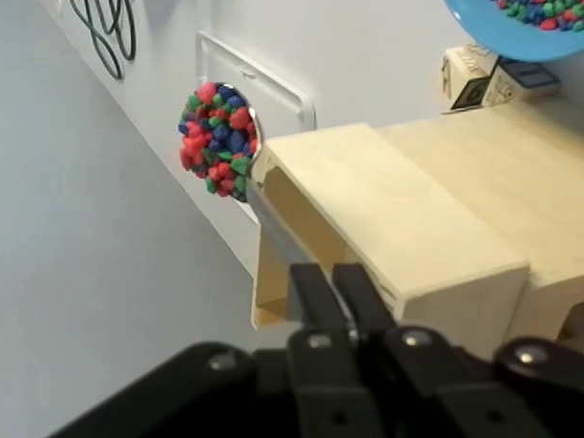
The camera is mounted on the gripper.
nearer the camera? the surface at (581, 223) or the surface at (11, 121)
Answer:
the surface at (581, 223)
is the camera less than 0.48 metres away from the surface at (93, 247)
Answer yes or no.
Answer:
no
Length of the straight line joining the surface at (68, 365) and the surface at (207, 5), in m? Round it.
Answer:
0.53 metres
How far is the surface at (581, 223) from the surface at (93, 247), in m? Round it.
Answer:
0.89 metres
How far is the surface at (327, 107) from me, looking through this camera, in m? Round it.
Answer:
0.74 metres
